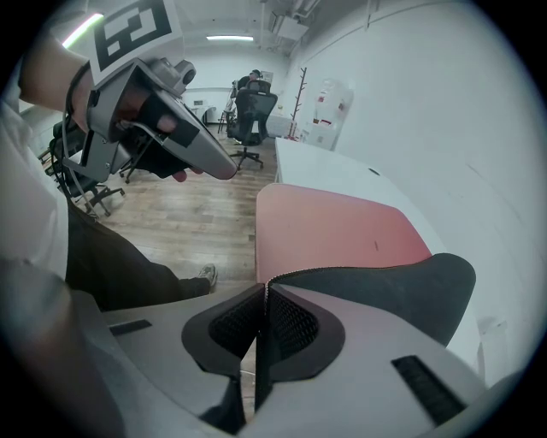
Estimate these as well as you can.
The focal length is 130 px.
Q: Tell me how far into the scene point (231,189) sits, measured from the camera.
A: Its depth is about 1.475 m.
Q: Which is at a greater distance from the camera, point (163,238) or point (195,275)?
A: It's point (163,238).
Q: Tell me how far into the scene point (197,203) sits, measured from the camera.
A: Its depth is about 1.222 m.
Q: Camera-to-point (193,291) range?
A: I'd say 0.505 m.
